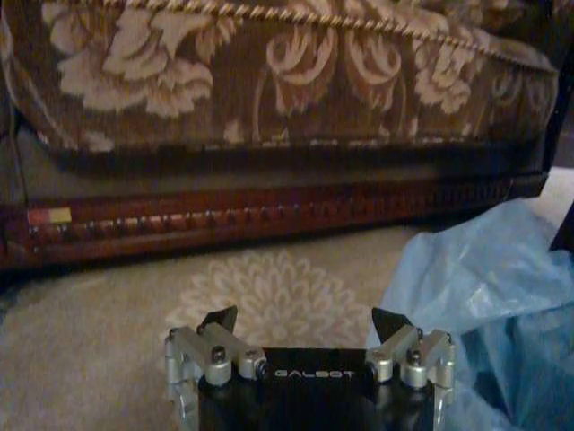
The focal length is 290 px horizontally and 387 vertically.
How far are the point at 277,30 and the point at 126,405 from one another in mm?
496

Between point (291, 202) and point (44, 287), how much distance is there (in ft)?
1.697

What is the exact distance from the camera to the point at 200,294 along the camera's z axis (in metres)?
0.626

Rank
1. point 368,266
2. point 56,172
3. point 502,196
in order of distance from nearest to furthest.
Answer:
point 56,172
point 368,266
point 502,196

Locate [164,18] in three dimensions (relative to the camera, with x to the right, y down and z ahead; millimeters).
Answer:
(-173, -205, 395)

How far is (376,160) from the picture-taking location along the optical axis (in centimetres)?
75.0

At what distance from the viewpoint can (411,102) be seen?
613mm

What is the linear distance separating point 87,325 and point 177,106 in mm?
352

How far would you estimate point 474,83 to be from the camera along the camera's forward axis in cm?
69.1

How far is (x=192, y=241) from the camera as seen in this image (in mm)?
607

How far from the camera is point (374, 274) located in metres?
0.787

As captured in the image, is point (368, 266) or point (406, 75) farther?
point (368, 266)

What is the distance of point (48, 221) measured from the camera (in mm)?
478

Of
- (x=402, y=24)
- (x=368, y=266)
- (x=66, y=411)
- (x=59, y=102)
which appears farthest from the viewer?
(x=368, y=266)

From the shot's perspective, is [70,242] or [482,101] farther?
[482,101]

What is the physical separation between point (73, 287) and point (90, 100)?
34.6cm

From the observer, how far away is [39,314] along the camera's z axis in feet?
1.730

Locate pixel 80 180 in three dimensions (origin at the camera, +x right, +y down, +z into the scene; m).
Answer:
(-0.356, -0.048, 0.488)

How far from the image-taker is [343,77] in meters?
0.532

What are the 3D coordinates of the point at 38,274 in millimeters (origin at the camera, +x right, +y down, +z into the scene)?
(-515, 84, 589)

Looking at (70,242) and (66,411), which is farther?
(70,242)

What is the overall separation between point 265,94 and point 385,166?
1.375 ft

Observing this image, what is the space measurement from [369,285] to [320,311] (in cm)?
16.6
